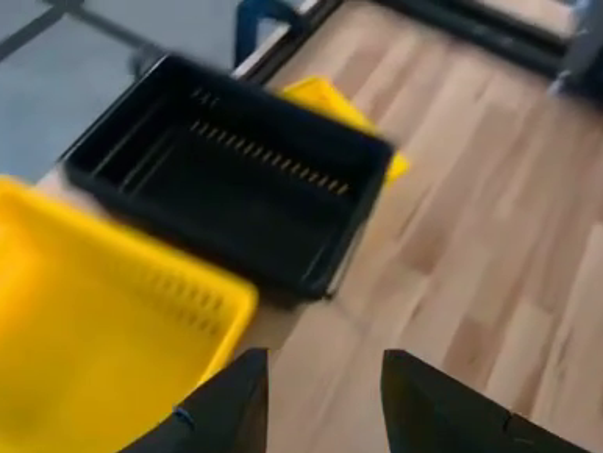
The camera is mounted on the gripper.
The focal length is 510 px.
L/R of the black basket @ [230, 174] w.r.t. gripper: Left.
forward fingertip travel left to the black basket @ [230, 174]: 25.5 cm.
